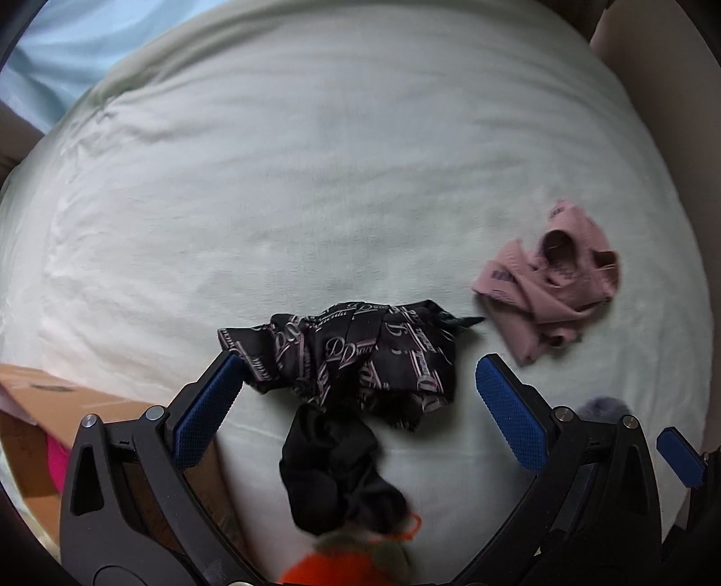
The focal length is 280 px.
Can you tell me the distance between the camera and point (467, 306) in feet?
0.45

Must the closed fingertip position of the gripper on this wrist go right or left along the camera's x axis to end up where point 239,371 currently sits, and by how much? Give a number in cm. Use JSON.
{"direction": "left", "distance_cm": 4.9}

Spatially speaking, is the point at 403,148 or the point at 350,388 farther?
the point at 403,148

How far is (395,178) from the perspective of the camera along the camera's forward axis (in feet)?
0.52

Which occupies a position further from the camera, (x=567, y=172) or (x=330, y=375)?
(x=567, y=172)

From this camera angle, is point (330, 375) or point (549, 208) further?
point (549, 208)

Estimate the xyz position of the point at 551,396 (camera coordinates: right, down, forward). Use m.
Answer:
(0.113, 0.068, 0.122)

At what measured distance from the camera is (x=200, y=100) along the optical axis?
0.19 meters

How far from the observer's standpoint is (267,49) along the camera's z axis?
200 millimetres

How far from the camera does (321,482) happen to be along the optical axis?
0.10 m

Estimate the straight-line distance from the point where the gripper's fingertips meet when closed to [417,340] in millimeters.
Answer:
36

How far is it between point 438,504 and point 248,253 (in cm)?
18.1

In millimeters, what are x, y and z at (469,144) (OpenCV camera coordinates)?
(77, -93, 164)

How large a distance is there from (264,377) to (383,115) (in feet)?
0.59

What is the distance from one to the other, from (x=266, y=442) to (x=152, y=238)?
157 mm

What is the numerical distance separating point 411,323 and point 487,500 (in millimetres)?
123

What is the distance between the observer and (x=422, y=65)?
18.6 cm

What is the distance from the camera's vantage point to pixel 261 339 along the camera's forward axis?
0.11 m

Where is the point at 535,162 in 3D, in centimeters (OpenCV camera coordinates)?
(13.1, -8.7, 16.1)

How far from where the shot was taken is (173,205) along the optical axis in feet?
0.53

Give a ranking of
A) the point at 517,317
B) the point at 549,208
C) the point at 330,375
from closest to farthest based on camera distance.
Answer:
the point at 330,375
the point at 517,317
the point at 549,208

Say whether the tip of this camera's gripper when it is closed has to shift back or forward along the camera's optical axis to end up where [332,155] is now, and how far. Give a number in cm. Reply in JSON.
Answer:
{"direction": "forward", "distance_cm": 3.4}

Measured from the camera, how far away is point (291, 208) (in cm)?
15.6

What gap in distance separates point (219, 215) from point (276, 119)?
0.280 feet

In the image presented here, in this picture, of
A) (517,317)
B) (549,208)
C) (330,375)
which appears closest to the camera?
(330,375)

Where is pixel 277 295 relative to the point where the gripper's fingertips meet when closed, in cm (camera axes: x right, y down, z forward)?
(-4.3, -2.6, 1.3)

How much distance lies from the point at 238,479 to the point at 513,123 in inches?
12.39
